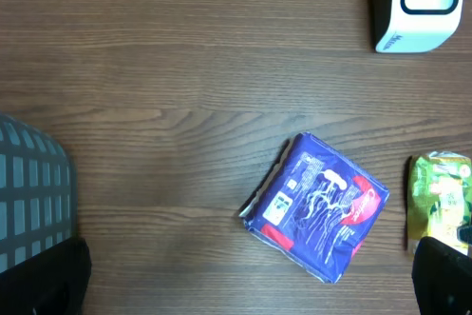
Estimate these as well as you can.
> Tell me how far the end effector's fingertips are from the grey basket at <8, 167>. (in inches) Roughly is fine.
9 inches
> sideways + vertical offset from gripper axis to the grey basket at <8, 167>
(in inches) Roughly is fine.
left by 7 inches, down by 2 inches
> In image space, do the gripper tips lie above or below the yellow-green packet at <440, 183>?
below
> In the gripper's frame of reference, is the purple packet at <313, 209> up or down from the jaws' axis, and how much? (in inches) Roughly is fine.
down by 6 inches
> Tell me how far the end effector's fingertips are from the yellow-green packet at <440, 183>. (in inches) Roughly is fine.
14 inches
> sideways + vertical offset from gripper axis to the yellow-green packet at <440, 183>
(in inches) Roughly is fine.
right by 9 inches, down by 5 inches
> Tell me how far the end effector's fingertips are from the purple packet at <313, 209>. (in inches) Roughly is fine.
10 inches
